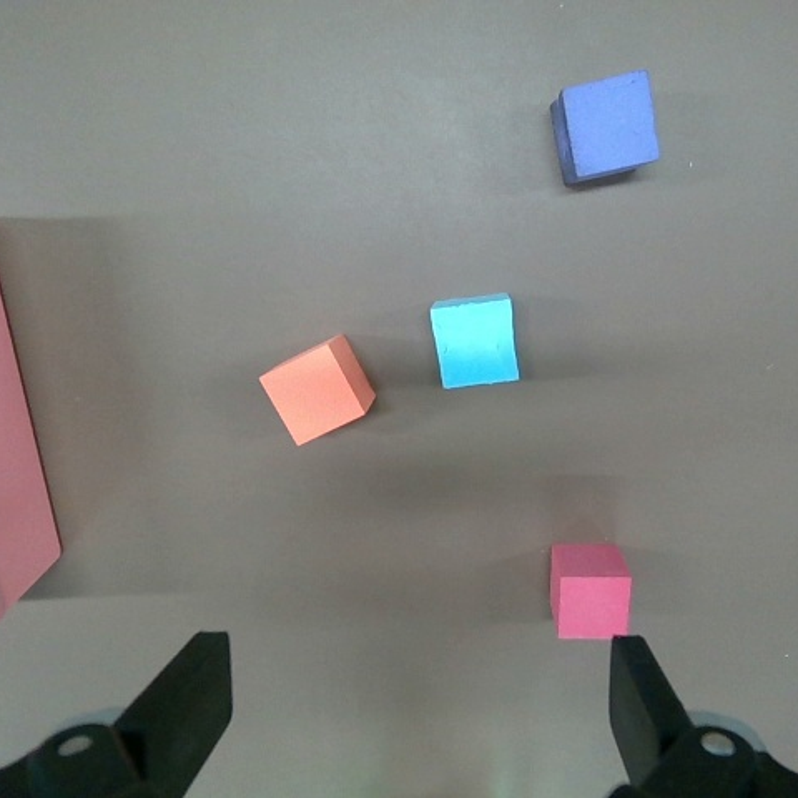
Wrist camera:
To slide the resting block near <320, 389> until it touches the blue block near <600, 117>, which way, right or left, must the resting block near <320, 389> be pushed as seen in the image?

right

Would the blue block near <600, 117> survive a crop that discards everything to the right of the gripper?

no

